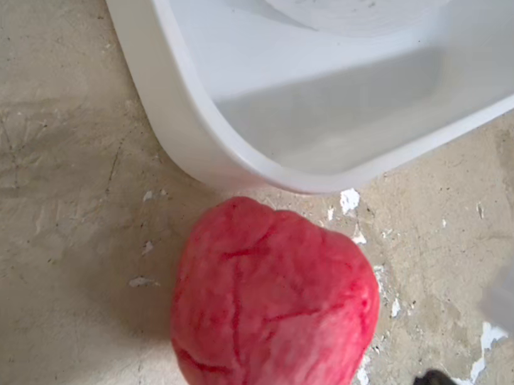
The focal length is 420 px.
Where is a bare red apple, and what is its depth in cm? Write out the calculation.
Location: (271, 317)
Edges: (175, 283), (361, 362)
Span in the image = sqrt((361 - 175)^2 + (362 - 283)^2) = 202 px
Real span ≈ 6.1 cm
Depth = focal length * real span / span in the image = 420 * 6.1 / 202 = 12.7 cm
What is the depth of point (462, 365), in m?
0.236
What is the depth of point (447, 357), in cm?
23.3
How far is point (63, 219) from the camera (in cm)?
16.0
